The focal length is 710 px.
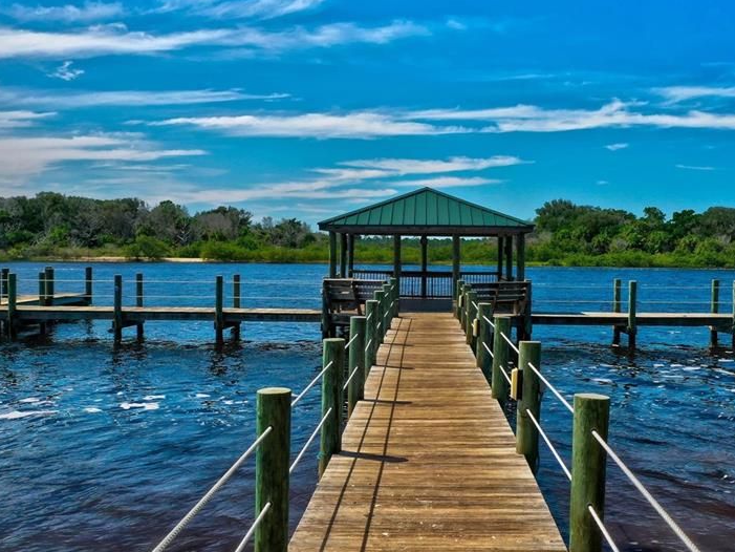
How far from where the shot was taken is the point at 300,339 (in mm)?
26485

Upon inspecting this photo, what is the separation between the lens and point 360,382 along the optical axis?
9148 mm

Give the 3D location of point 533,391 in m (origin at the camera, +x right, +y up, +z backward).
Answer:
(1.59, -1.11, -6.67)

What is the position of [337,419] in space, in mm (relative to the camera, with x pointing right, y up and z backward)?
(-287, -1388, -6887)

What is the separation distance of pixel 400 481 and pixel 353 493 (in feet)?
1.57

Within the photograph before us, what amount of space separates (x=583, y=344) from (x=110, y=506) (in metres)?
18.4

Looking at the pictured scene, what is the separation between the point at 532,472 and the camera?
6.23 m

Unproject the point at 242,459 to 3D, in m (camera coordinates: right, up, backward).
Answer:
(-0.70, -1.04, -4.07)

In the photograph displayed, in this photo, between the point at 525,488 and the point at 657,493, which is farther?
the point at 657,493

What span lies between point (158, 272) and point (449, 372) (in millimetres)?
70479

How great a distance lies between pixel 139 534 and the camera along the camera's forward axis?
811 cm

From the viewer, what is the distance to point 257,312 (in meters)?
22.4

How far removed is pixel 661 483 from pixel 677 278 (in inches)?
2531

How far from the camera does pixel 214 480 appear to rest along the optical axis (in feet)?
32.6

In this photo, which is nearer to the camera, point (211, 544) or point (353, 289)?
point (211, 544)

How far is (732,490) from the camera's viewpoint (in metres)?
8.91

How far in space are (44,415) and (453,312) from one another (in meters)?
10.2

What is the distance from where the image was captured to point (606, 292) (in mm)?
51596

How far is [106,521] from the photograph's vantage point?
851 centimetres

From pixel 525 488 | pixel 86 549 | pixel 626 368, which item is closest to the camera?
pixel 525 488

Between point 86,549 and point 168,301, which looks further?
point 168,301

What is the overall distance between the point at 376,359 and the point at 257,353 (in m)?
11.0

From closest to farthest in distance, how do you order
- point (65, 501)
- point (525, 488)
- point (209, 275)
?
point (525, 488), point (65, 501), point (209, 275)
